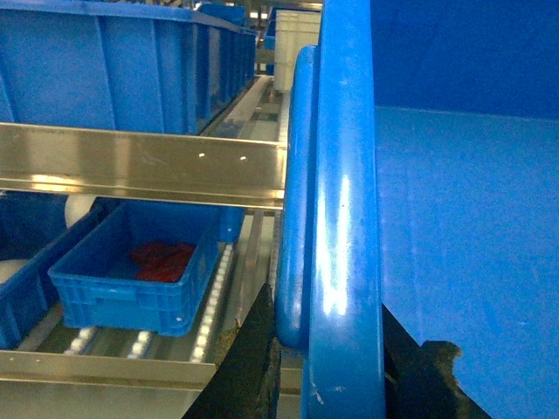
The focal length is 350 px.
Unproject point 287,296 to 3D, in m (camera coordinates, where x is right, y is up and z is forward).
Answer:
(0.000, -0.018, 0.081)

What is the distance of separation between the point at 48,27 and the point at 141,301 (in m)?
0.58

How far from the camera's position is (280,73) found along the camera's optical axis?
1108 millimetres

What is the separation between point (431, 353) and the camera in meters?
0.07

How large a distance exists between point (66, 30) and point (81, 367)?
2.373 feet

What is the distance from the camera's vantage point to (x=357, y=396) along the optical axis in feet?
0.21

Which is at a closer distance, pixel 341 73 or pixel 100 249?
pixel 341 73

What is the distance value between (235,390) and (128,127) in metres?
0.49

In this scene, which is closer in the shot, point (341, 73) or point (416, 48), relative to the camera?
point (341, 73)

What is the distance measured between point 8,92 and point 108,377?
0.66 metres

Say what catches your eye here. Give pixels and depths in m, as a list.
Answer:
- steel lip (140,165): 0.445 m

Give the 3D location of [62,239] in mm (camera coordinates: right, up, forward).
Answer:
(-595, -60, 927)

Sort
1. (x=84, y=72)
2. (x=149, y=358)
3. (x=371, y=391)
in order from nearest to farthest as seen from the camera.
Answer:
(x=371, y=391), (x=84, y=72), (x=149, y=358)

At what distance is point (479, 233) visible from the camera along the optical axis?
0.26 metres

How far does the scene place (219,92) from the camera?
700 mm

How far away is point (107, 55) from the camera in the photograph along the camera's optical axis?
43.6cm

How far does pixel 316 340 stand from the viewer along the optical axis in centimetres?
6.9

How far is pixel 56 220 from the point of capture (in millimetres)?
1133
